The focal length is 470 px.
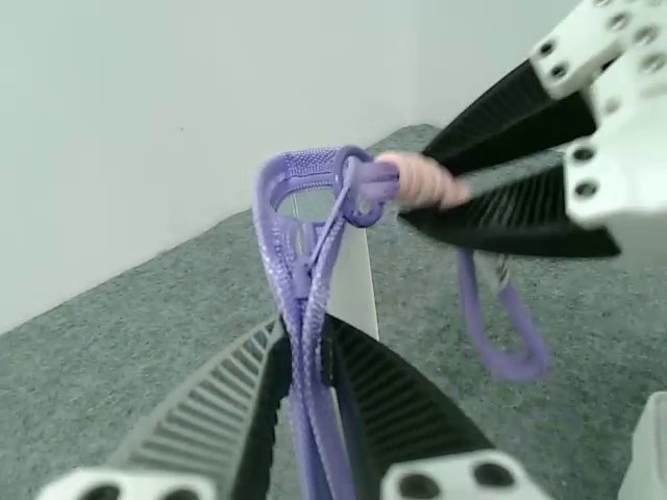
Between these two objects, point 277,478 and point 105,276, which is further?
point 105,276

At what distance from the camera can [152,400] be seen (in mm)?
372

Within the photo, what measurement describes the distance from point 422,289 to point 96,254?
0.352 metres

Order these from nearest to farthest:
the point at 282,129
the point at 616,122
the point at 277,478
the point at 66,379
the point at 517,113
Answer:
the point at 616,122, the point at 517,113, the point at 277,478, the point at 66,379, the point at 282,129

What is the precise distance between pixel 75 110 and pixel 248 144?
206 mm

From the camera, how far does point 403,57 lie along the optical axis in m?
0.770

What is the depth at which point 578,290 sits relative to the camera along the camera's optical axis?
41.9 cm

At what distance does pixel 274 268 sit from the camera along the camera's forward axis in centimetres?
13.6

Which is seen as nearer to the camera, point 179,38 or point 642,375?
point 642,375

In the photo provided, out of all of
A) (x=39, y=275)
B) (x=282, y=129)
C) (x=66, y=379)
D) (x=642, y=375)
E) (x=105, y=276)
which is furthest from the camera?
(x=282, y=129)

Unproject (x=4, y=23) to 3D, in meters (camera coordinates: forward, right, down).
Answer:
(0.402, -0.282, -0.196)

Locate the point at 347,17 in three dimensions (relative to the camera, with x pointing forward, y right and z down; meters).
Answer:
(0.665, 0.022, -0.329)

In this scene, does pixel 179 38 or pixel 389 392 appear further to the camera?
pixel 179 38

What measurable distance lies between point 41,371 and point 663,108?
1.559ft

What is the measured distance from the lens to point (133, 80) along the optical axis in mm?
491

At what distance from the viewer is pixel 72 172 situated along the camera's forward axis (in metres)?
0.476

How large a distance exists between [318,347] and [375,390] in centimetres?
2.9

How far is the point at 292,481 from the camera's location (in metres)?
0.300

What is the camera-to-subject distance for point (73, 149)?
0.470 meters

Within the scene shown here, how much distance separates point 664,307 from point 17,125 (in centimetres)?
58.6

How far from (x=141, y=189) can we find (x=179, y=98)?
0.111 meters

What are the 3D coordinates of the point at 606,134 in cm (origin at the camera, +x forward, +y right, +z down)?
(11.8, 6.9, -2.9)

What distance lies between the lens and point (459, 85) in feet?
2.450
